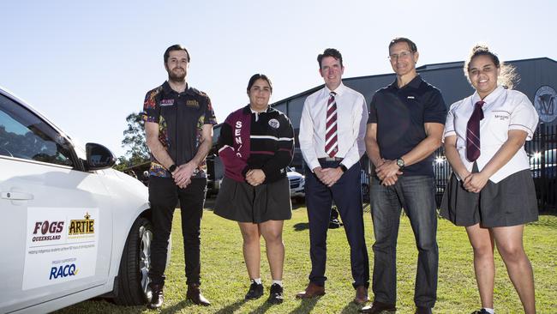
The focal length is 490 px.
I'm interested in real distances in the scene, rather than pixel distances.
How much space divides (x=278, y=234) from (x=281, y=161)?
0.64 metres

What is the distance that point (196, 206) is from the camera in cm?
415

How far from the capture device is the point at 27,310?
270 cm

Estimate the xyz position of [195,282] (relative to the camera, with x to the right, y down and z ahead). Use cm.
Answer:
(-70, 106, 418)

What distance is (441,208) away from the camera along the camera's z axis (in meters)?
3.57

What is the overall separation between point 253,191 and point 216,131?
104ft

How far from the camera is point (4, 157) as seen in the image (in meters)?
2.67

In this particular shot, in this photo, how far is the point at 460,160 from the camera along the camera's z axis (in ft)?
11.0

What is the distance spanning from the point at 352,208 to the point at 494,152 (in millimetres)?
1343

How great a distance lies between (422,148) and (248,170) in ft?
4.77

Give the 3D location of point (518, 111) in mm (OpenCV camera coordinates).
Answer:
(1530, -292, 3148)

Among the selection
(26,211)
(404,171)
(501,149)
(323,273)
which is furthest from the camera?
(323,273)

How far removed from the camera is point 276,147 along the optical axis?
4305 mm

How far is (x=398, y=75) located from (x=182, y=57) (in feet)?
5.85

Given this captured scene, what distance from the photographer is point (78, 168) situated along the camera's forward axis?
10.8 ft

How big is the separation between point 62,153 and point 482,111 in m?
2.78

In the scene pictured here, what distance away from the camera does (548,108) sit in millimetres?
24359

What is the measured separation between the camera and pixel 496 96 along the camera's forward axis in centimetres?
328

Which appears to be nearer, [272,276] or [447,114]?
[447,114]

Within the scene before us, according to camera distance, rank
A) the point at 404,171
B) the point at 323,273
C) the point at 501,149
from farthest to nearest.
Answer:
the point at 323,273
the point at 404,171
the point at 501,149

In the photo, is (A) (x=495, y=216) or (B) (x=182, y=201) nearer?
(A) (x=495, y=216)

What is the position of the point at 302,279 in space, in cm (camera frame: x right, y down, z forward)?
(25, 127, 514)

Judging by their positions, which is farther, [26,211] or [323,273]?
[323,273]
